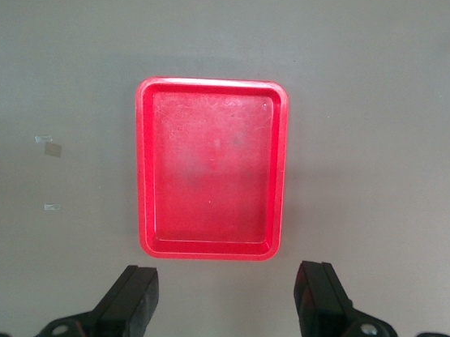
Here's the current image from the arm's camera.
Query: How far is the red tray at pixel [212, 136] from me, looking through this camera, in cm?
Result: 57.8
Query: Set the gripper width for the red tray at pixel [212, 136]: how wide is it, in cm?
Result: 26.2
